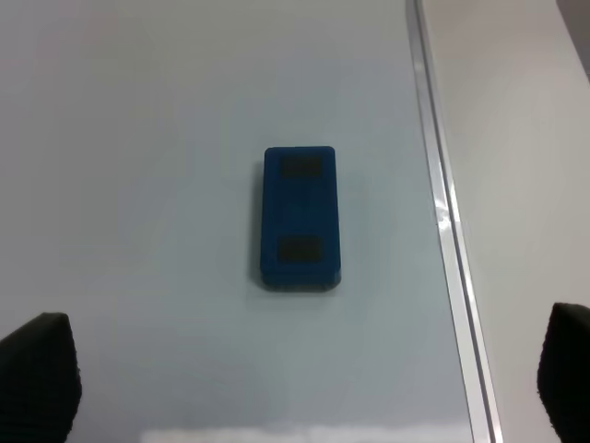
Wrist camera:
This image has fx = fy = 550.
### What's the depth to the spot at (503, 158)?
45.9 cm from the camera.

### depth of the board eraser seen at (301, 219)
Roughly 38.3 cm from the viewpoint.

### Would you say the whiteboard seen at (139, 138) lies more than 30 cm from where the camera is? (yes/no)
Yes.

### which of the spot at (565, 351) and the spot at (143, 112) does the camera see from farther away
It would be the spot at (143, 112).

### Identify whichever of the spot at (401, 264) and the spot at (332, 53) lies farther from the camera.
It would be the spot at (332, 53).

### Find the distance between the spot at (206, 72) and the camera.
Close to 51.4 cm.

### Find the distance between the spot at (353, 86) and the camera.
About 49.9 cm from the camera.

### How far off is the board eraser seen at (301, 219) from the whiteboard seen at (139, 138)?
approx 17.9 cm

